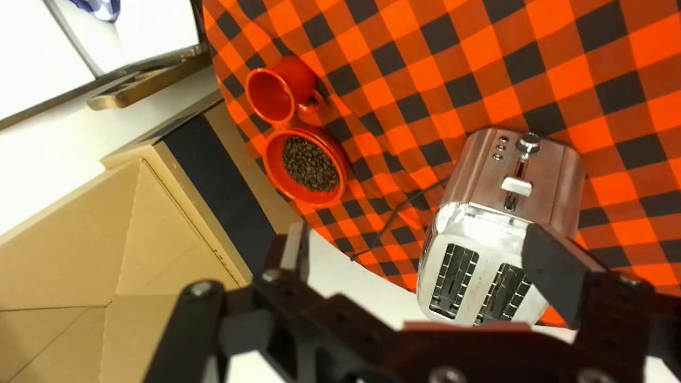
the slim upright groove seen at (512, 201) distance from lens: 42.2 centimetres
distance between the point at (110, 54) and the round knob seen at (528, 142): 121.7 centimetres
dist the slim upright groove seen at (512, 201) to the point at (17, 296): 95.0 centimetres
